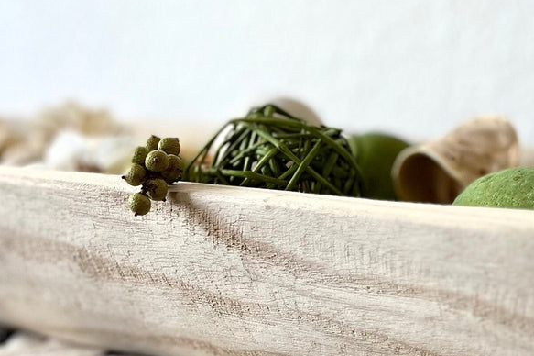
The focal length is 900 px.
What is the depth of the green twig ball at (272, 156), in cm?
37.8
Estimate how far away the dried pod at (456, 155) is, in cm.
44.9
